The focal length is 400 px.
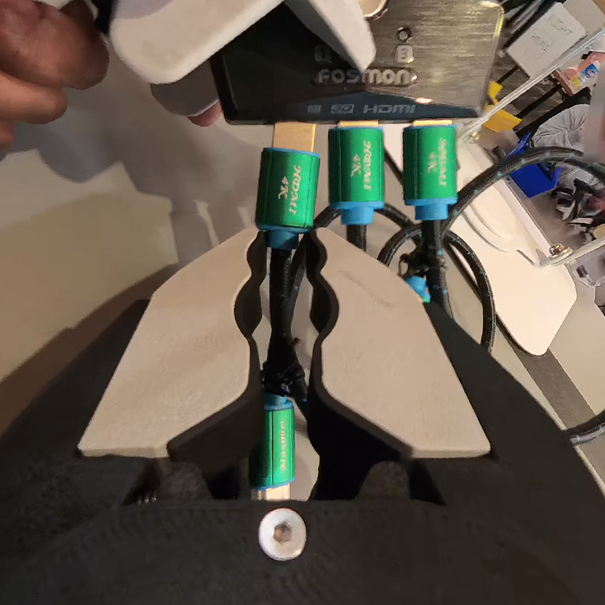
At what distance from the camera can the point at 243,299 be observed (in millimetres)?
98

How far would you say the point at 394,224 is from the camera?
0.888ft

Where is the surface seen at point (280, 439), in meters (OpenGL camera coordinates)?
(-0.007, -0.044, -0.139)

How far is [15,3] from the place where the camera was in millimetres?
98

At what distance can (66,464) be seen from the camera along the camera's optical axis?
6.4 centimetres

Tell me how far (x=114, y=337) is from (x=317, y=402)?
4.5 centimetres

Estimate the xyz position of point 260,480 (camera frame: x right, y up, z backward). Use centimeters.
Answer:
(-1.3, -5.7, -13.8)

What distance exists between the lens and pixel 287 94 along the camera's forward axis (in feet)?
0.386

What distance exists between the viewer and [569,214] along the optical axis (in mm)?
1760

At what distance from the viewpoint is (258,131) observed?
0.232 meters

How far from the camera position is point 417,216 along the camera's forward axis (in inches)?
5.53

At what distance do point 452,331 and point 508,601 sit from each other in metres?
0.049

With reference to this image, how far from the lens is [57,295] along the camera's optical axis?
14.0 cm

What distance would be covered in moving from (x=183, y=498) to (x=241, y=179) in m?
0.178

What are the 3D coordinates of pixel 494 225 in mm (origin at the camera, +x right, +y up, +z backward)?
(164, 68, -338)

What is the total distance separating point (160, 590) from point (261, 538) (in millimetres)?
12
